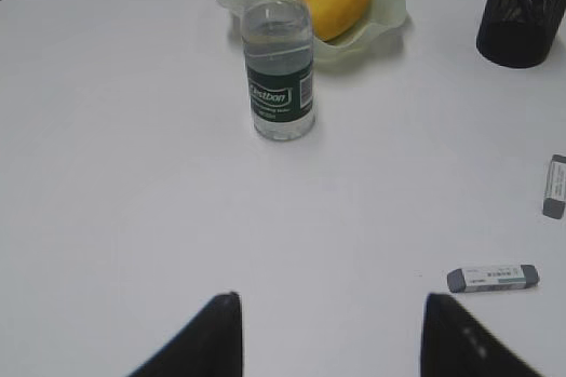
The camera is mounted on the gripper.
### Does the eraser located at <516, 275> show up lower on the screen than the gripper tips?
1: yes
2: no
2

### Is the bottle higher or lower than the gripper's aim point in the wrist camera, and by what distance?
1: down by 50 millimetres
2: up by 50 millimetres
2

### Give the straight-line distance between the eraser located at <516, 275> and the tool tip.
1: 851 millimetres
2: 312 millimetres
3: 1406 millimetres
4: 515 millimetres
2

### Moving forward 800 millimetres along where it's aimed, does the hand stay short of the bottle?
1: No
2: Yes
1

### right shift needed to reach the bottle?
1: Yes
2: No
2

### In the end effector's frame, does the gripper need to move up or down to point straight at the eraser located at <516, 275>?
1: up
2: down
2

